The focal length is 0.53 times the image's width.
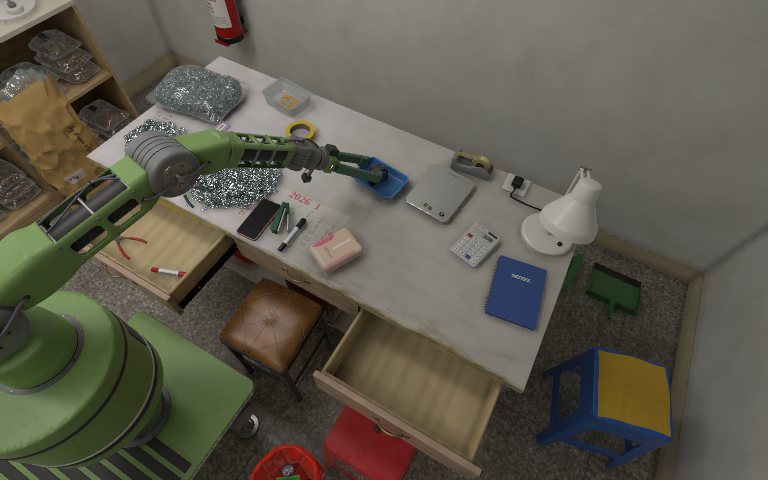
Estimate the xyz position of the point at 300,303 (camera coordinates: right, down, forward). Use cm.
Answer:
(-30.8, 23.5, 154.7)

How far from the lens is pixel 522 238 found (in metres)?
1.382

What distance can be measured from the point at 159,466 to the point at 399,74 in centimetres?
189.9

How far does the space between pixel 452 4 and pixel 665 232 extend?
146.2 centimetres

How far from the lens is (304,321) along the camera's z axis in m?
1.511

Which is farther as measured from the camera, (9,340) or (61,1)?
(61,1)

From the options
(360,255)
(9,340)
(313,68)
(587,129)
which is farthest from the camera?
(313,68)

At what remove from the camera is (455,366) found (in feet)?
4.299

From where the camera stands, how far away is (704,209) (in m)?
1.841

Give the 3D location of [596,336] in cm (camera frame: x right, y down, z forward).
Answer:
(101.8, 46.2, 200.7)

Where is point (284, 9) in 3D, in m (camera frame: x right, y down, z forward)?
(-0.520, -1.205, 2.189)

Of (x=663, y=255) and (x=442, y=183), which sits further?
(x=663, y=255)

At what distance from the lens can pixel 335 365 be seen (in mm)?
1251

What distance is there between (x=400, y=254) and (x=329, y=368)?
16.05 inches

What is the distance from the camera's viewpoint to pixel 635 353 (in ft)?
6.450

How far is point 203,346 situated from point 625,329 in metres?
2.005

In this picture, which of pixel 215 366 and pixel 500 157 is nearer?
pixel 215 366

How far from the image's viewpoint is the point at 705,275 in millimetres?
2073

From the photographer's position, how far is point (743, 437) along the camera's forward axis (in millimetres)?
1355

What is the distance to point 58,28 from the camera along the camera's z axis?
2.193 m

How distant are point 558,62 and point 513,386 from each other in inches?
50.93

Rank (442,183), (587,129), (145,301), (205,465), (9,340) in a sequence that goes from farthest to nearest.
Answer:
1. (145,301)
2. (587,129)
3. (205,465)
4. (442,183)
5. (9,340)

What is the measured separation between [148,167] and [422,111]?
1667mm
